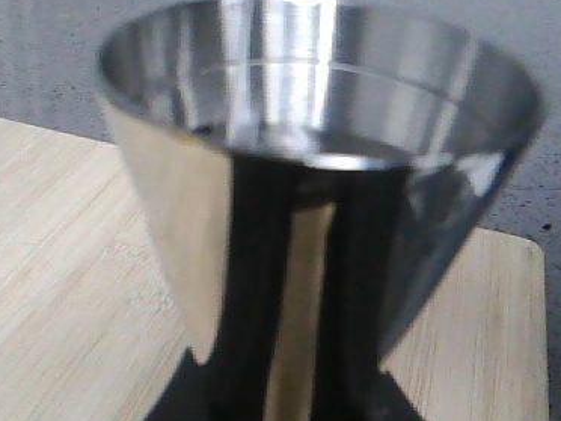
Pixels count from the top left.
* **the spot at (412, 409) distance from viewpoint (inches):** 3.4
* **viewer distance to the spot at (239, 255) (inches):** 2.7
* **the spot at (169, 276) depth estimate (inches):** 3.3
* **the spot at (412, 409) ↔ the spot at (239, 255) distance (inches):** 1.3
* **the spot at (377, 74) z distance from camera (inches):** 4.4
